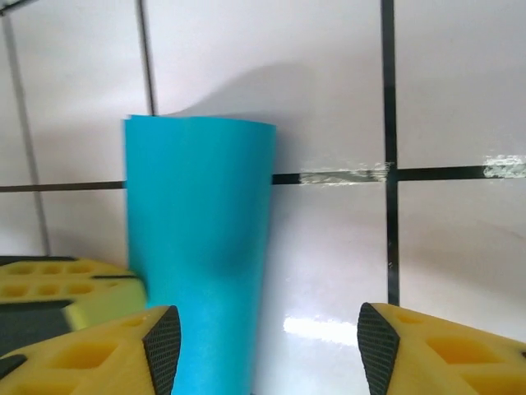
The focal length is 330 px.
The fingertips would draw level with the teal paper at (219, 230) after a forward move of 4 cm.
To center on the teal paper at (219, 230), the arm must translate left.
